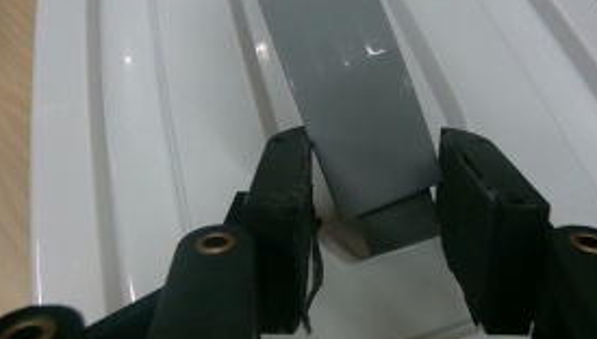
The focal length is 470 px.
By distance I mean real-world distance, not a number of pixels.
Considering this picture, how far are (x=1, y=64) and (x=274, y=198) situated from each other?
1.030ft

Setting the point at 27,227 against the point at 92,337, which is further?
the point at 27,227

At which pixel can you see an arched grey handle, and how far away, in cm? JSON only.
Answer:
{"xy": [333, 38], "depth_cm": 10.8}

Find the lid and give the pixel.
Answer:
[94,92]

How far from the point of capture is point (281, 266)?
80 millimetres

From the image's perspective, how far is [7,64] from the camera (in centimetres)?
31.7

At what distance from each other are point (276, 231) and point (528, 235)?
0.133ft

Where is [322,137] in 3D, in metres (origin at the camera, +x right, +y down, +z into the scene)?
(0.006, -0.007, 0.108)

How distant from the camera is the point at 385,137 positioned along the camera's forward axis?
0.348ft

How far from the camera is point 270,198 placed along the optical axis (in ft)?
0.26

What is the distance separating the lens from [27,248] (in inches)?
10.25

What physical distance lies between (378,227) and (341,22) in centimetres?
4.9

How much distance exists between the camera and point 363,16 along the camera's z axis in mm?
108

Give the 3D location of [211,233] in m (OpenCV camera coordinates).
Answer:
(-0.013, 0.010, 0.075)

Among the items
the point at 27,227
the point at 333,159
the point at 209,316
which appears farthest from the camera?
the point at 27,227

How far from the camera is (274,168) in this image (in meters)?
0.09

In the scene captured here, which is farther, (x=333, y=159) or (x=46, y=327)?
(x=333, y=159)

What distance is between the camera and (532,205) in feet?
0.24
